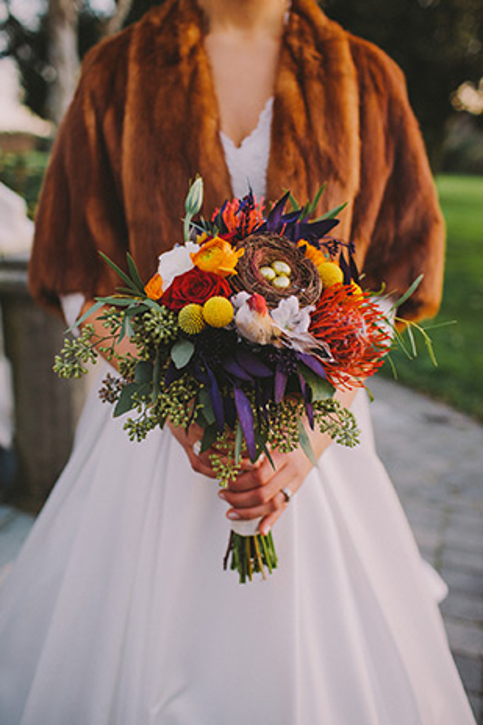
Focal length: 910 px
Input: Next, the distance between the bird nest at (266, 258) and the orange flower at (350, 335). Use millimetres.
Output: Somewhere around 123 millimetres.
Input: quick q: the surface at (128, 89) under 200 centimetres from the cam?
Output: Yep
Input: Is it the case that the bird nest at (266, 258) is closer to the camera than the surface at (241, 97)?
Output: Yep
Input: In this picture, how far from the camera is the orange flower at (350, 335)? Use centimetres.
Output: The orange flower at (350, 335) sits about 97.3 centimetres away.
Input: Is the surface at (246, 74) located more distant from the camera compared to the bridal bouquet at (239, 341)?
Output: Yep
